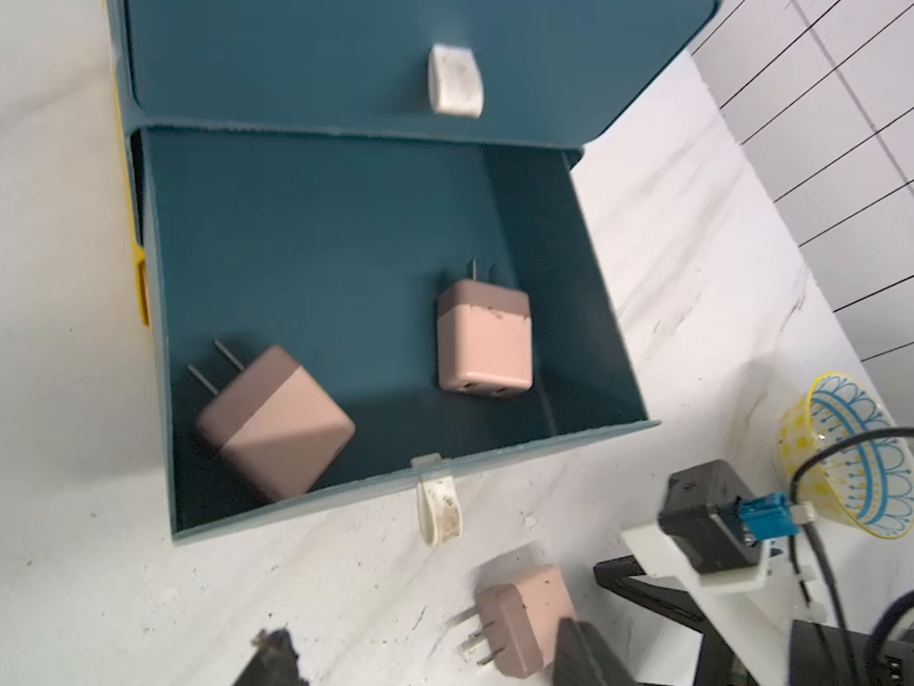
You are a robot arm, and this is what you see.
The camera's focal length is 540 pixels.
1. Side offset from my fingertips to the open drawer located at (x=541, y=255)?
64 mm to the right.
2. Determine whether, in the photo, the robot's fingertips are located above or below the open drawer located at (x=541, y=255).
Below.
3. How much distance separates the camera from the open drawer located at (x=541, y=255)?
Approximately 276 mm.
